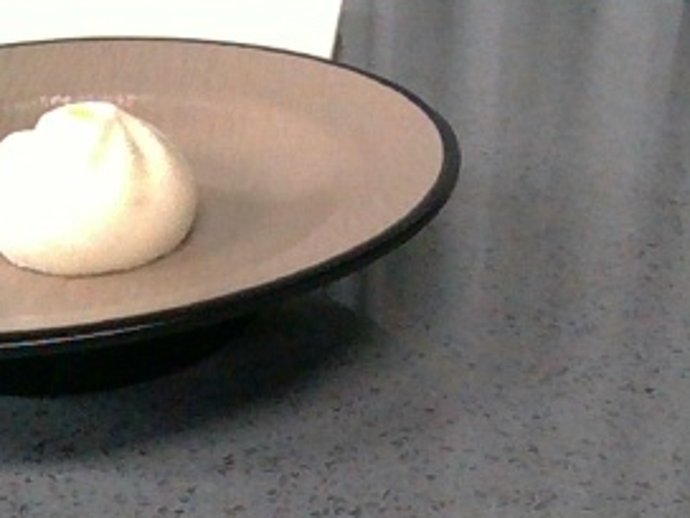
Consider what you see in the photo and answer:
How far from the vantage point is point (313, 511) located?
0.217 metres

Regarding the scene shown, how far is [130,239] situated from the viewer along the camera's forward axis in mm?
268

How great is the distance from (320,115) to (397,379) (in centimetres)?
10.9

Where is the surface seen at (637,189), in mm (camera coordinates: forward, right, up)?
(394, 114, 27)

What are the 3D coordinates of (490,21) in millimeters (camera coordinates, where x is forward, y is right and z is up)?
(655, 93, 149)

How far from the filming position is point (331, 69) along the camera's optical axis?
0.357 meters

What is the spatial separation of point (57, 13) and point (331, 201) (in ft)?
1.327

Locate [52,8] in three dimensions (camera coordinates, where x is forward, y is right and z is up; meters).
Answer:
(0.638, -0.180, 0.153)

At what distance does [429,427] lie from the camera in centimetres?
24.7

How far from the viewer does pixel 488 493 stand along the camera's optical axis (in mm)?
223

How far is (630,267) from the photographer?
1.091 ft

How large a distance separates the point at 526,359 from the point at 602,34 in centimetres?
40.9

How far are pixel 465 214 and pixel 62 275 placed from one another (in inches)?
6.08

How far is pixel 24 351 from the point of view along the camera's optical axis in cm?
19.9

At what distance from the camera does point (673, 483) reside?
22.7 cm

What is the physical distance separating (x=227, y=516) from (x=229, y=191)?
13.3 cm

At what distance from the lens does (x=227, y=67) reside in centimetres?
37.0
